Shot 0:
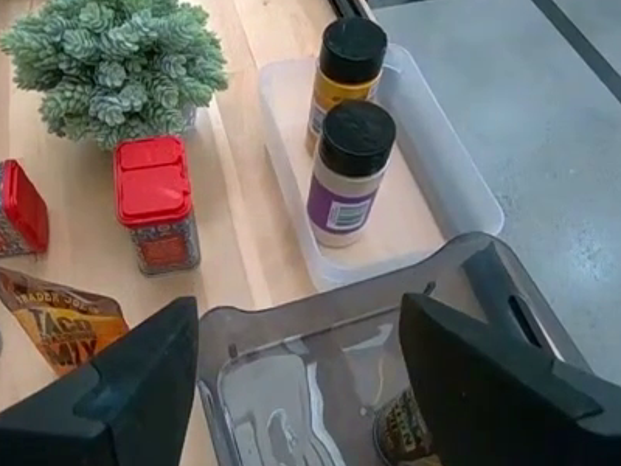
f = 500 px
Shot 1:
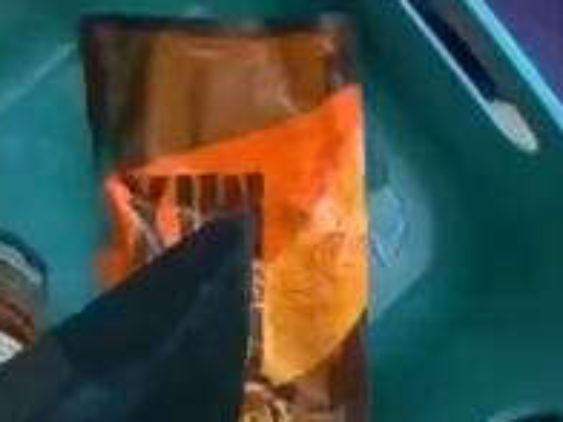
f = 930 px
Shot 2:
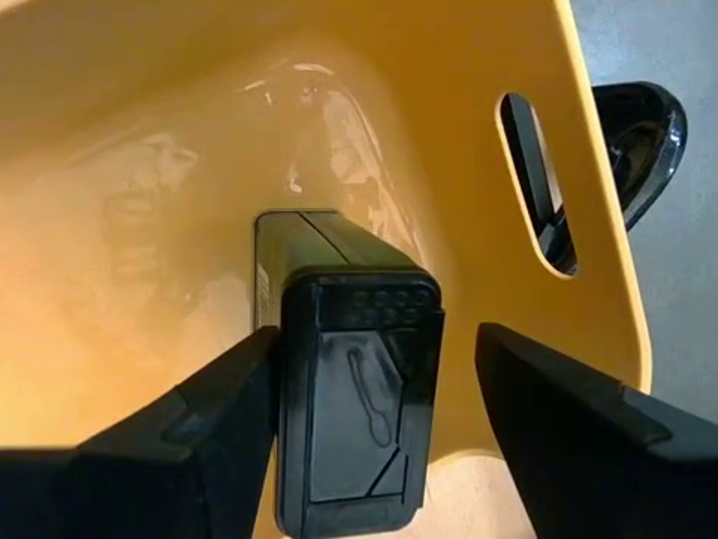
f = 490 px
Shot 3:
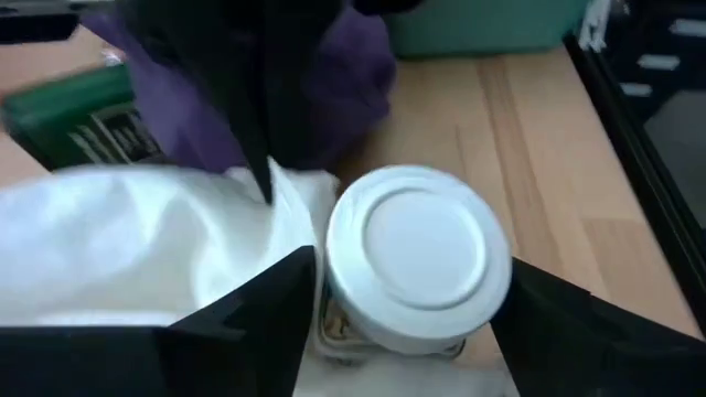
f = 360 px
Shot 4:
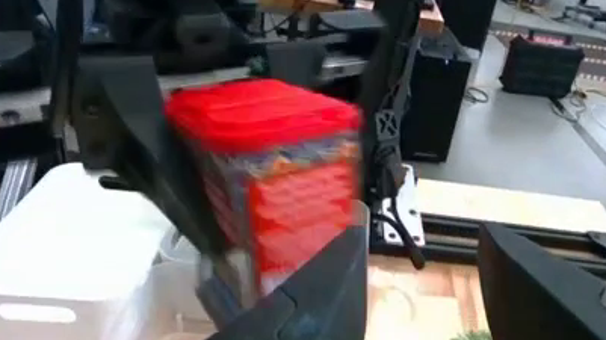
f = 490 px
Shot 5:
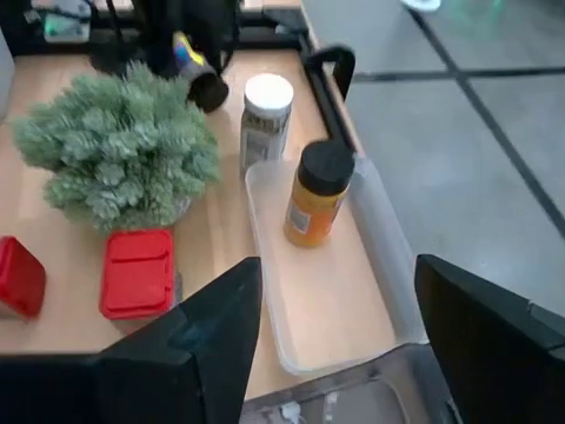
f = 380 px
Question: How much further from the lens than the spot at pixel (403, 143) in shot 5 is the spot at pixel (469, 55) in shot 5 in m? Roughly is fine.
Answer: 0.43 m

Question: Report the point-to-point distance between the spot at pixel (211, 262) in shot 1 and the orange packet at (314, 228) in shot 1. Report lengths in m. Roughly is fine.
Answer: 0.13 m

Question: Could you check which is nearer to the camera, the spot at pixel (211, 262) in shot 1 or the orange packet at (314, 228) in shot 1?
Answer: the spot at pixel (211, 262) in shot 1

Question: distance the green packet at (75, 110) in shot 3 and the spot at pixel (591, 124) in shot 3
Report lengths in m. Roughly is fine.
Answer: 0.34 m

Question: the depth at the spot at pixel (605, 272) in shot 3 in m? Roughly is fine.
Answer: 0.21 m

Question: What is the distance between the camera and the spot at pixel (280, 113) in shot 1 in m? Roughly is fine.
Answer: 0.21 m

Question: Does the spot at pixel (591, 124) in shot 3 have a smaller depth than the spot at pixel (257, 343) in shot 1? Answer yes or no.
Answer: no

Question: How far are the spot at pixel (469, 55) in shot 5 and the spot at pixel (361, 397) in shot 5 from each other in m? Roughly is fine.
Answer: 2.31 m

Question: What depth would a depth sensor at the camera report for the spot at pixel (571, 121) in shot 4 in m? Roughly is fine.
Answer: 3.15 m

